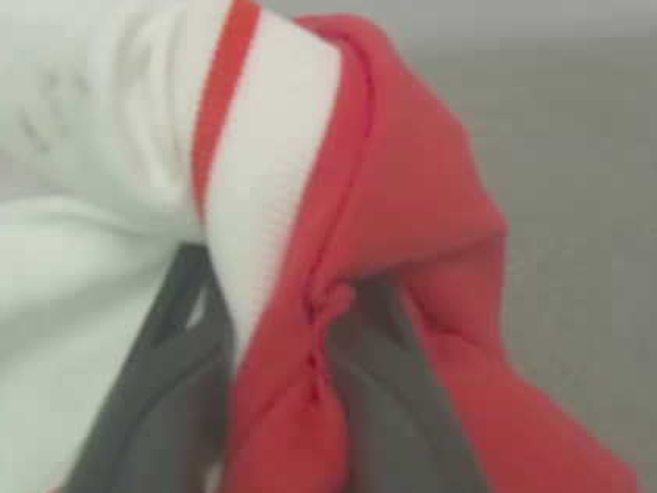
depth of pixel (493, 21):
632 mm.
viewer distance to pixel (504, 72):
427 mm.
pixel (587, 17) observed depth:
664 mm.
pixel (576, 102) z distance from camera:
413 mm.
pixel (609, 72) rearward offset from pixel (484, 139):
72 mm.
range to pixel (517, 60):
437 mm.
